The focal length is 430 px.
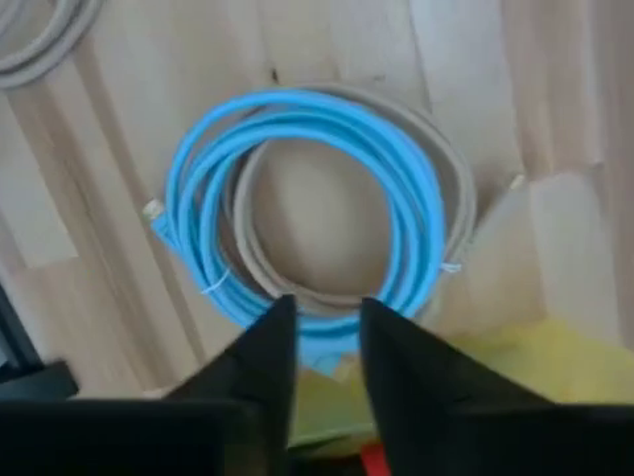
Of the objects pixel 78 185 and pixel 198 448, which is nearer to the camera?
pixel 198 448

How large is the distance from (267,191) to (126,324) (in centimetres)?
12.4

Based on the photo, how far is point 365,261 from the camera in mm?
259

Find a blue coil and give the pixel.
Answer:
(308, 213)

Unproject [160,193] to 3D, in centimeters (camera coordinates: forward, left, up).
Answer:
(24.1, 9.0, 2.5)

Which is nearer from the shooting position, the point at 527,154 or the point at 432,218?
the point at 432,218

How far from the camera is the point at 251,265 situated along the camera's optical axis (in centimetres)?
24.5

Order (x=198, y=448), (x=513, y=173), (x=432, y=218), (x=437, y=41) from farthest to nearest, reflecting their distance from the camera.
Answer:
(x=513, y=173), (x=437, y=41), (x=432, y=218), (x=198, y=448)

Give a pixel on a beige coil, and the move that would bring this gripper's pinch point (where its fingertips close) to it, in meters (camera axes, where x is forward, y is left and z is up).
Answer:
(263, 230), offset (0.141, 0.035, 0.023)

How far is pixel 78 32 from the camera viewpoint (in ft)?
0.701

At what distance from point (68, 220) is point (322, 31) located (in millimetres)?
179

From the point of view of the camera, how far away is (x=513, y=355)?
254 mm

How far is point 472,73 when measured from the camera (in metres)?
0.234

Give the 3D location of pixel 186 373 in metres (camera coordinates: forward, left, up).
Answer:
(0.274, 0.085, -0.089)

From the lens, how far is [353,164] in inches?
9.58

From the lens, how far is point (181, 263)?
0.831 ft

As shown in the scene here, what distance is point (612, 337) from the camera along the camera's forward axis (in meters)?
0.284

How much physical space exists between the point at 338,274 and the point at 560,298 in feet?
0.458

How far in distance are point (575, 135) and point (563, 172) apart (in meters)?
0.021
